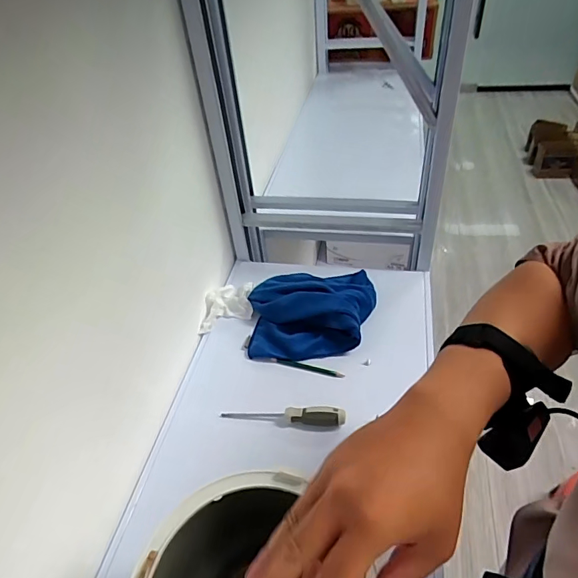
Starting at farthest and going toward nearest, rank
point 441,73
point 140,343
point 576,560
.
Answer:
1. point 140,343
2. point 441,73
3. point 576,560

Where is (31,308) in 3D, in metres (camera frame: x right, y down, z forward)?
(-0.450, 0.033, 0.765)

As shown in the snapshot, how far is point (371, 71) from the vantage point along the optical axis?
6.332ft

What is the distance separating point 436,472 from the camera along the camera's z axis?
0.925 feet

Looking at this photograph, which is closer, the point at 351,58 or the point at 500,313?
the point at 500,313

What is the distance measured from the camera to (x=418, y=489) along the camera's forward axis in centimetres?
27.0

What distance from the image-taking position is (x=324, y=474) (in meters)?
0.289

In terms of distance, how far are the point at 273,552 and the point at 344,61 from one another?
2.182m

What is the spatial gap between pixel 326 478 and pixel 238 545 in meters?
0.240

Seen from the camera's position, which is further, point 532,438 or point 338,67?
point 338,67

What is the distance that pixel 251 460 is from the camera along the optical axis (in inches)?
25.29

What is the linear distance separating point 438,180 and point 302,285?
31.5 centimetres

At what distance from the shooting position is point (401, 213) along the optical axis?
891 mm

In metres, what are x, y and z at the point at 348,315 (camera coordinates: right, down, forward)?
(0.100, 0.045, 0.746)

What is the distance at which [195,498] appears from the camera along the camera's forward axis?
0.415m

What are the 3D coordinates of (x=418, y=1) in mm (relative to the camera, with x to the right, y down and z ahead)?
(538, -1194, 1821)

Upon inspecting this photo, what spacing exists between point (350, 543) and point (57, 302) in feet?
2.316

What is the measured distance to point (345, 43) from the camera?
1988mm

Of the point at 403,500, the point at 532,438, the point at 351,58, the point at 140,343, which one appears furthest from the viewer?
the point at 351,58

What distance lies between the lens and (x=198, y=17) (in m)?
0.691

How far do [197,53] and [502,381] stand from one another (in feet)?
2.196

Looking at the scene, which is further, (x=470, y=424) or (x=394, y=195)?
(x=394, y=195)

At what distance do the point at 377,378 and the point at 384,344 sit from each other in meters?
0.067
